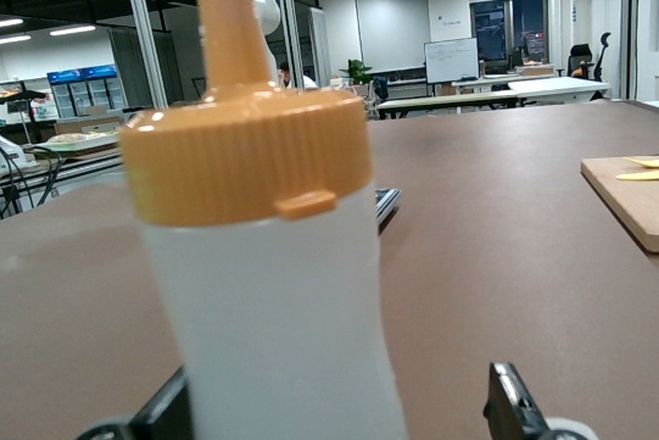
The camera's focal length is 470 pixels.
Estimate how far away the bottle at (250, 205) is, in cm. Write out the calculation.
Physical size ≈ 4.4 cm
Edges: (141, 222), (371, 187)
Size in pixels = √((371 - 141)² + (222 - 187)²) = 233 px
Depth = focal length × physical size / size in pixels = 470 × 4.4 / 233 = 8.9 cm
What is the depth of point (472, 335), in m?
0.292
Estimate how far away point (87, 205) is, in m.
0.787
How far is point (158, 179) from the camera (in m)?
0.080
